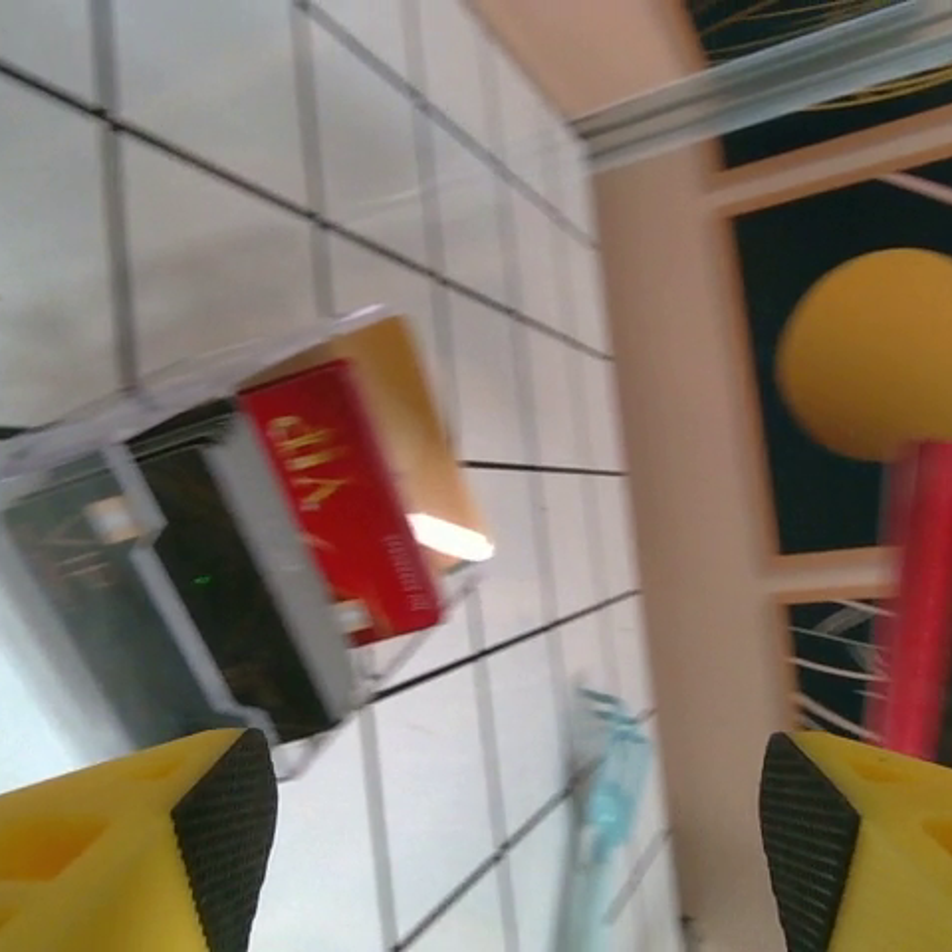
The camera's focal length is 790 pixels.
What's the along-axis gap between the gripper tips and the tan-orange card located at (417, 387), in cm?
17 cm along the approach axis.
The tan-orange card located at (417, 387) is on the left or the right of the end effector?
Going by the photo, left.
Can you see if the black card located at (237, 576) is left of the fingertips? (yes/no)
yes
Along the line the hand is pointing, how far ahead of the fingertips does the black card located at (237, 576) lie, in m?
0.09 m.
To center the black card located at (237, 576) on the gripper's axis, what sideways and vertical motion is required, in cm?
The gripper should go 7 cm to the left and 3 cm down.
